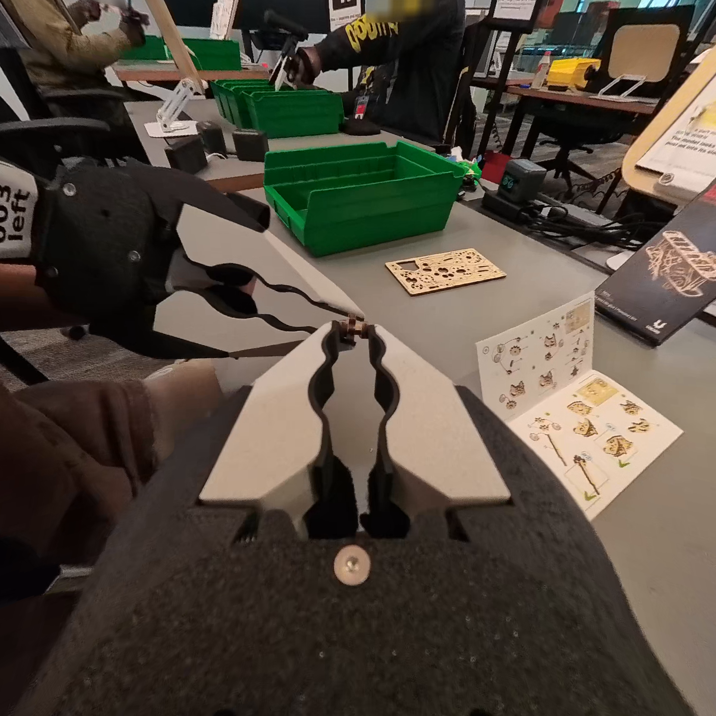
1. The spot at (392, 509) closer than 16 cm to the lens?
no
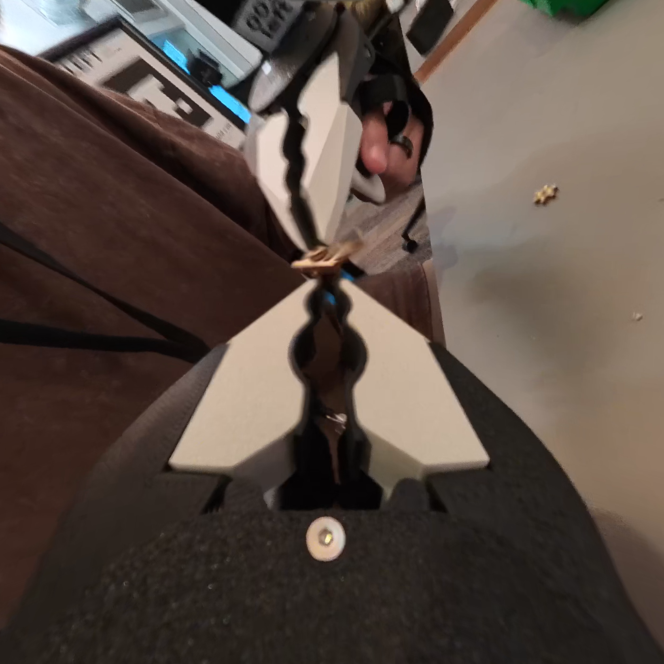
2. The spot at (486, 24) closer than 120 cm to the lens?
yes
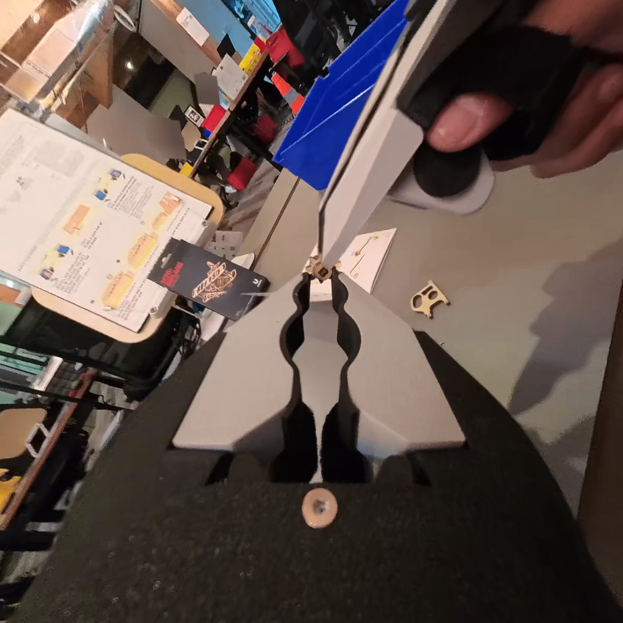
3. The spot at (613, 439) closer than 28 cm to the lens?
yes
